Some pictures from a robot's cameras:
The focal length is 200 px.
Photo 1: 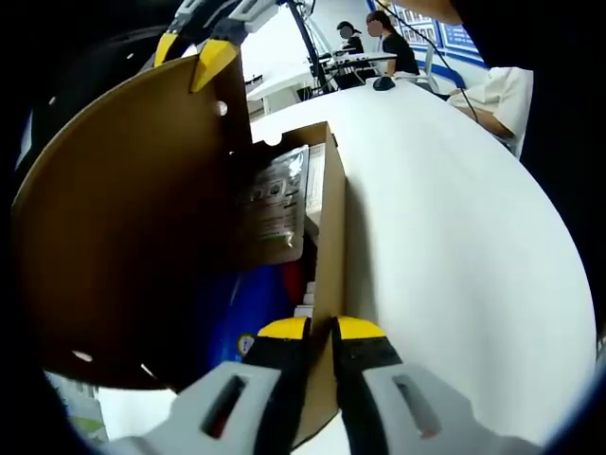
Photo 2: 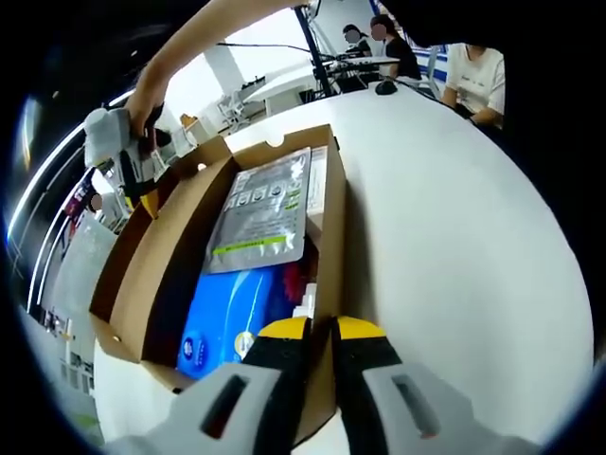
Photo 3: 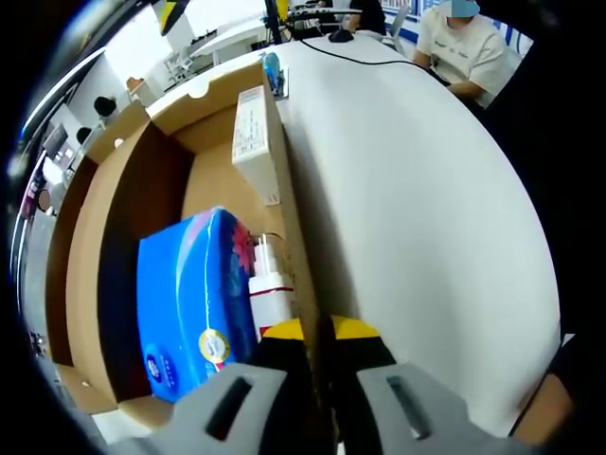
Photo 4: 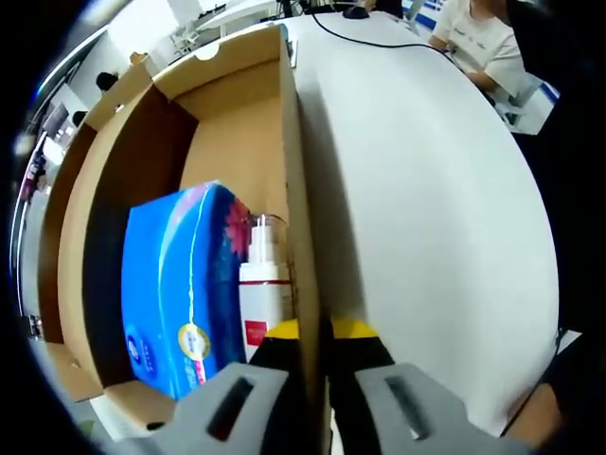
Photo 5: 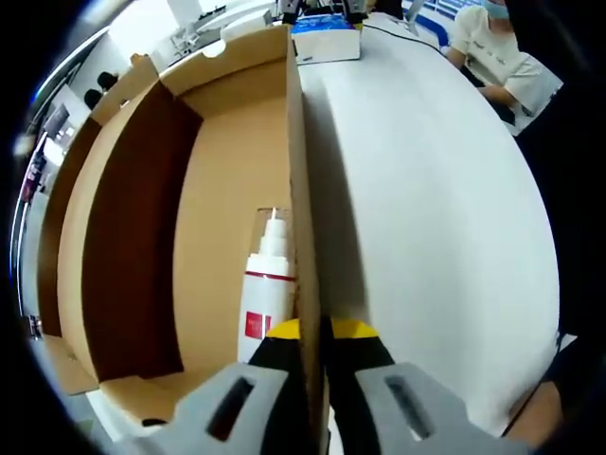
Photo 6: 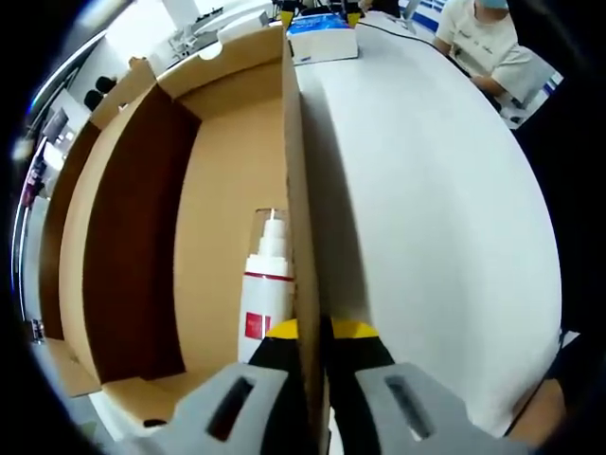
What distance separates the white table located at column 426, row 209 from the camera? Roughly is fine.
About 14 cm from the camera.
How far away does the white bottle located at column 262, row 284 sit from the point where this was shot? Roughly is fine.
I'd say 11 cm.
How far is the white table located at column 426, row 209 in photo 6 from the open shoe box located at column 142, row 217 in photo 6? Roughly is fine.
Close to 25 cm.
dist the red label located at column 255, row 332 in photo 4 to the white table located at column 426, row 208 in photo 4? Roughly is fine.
Estimated: 15 cm.
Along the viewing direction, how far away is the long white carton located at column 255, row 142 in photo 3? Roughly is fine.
It's 13 cm away.
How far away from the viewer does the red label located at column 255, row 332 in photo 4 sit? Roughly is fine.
Somewhere near 10 cm.
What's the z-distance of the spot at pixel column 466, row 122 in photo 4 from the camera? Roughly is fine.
Depth: 16 cm.
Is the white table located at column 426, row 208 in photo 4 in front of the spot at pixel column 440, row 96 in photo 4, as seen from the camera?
yes
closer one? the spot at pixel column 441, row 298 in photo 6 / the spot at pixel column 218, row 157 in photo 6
The spot at pixel column 441, row 298 in photo 6 sits closer.
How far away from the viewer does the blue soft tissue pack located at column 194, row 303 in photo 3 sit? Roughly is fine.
The blue soft tissue pack located at column 194, row 303 in photo 3 sits about 10 cm away.
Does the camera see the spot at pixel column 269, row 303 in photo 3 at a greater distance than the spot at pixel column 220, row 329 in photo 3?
yes
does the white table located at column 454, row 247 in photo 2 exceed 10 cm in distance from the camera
yes
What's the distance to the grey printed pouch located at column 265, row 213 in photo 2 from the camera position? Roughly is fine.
Close to 20 cm.
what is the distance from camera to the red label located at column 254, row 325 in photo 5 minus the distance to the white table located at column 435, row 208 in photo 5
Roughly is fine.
-4 cm.
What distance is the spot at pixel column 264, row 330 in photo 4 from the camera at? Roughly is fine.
It's 10 cm away.
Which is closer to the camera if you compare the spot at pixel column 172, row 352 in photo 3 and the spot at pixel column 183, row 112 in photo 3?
The spot at pixel column 172, row 352 in photo 3, I think.
